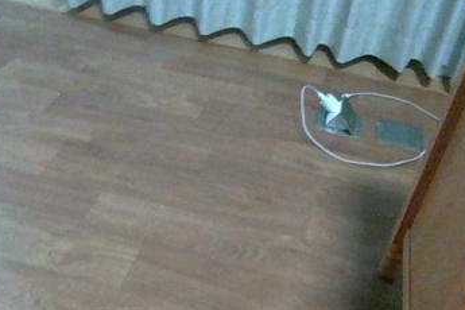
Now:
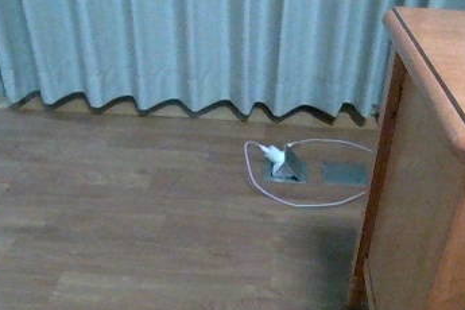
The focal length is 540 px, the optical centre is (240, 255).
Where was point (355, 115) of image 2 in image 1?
[420, 73]
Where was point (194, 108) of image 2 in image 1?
[256, 41]
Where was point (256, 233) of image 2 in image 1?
[299, 183]
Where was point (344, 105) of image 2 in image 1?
[411, 62]
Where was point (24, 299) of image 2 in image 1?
[62, 212]
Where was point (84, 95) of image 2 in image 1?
[145, 9]
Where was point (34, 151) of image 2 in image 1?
[88, 62]
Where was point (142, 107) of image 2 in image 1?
[202, 31]
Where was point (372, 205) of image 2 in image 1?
[427, 176]
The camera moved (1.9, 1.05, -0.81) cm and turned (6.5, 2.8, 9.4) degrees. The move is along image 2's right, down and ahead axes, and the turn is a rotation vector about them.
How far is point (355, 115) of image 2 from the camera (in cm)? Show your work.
In image 1: (420, 73)
Lens distortion: small
With the camera's turn undone = (420, 73) rotated by (-6.5, -2.8, -9.4) degrees = (360, 117)
Parallax in x = 360 - 355 = 5 px, too small to triangulate
Depth ≈ 178.2 cm
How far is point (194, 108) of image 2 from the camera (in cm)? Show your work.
In image 1: (256, 41)
Lens distortion: small
With the camera's turn undone = (256, 41) rotated by (-6.5, -2.8, -9.4) degrees = (201, 111)
Parallax in x = 201 - 194 = 7 px, too small to triangulate
Depth ≈ 175.2 cm
